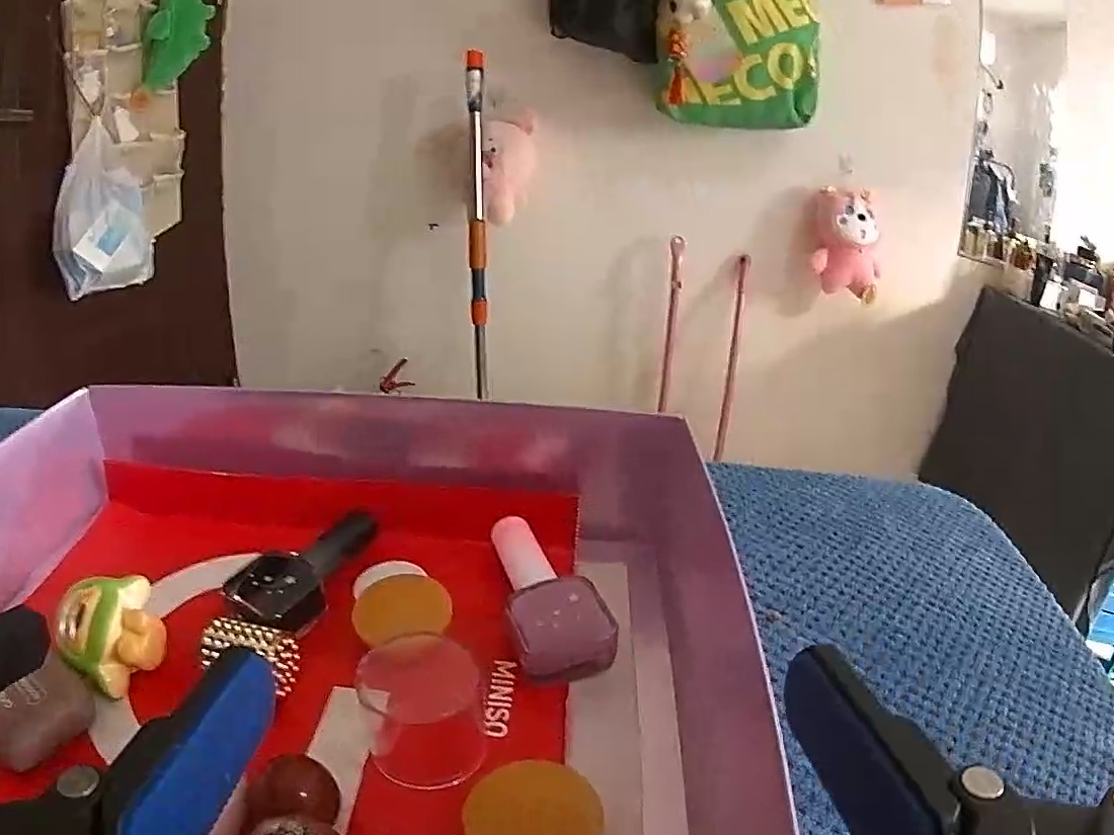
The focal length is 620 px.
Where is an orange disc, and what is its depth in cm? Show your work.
Pixel: (404, 603)
Endpoints: (351, 617), (451, 598)
Span in pixels = sqrt((451 - 351)^2 + (617 - 598)^2) = 102 px
Physical span ≈ 3.8 cm
Distance from the camera = focal length * physical span / span in pixels = 620 * 3.8 / 102 = 23.1 cm
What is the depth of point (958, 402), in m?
1.236
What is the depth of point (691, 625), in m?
0.208
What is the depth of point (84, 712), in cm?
16.8
